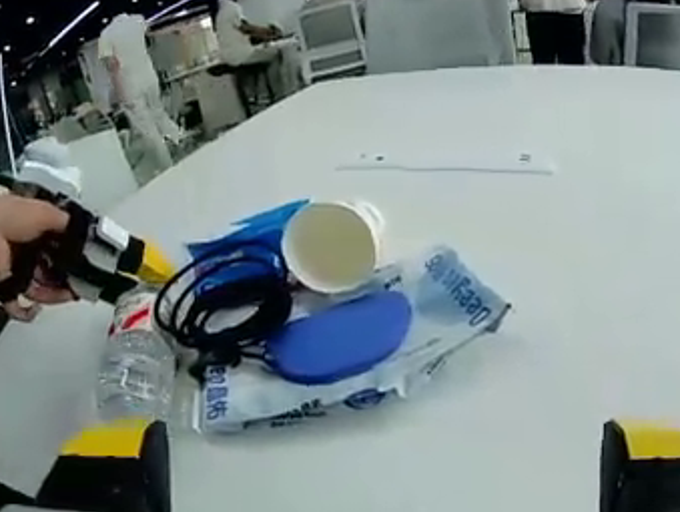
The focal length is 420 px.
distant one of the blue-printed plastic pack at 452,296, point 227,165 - Point 227,165
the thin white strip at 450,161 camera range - 542 mm
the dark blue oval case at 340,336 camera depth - 310 mm
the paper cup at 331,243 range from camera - 335 mm
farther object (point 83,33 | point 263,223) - Point 83,33
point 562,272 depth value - 318 mm
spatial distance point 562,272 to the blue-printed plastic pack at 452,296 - 104 mm
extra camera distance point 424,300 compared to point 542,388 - 80 mm
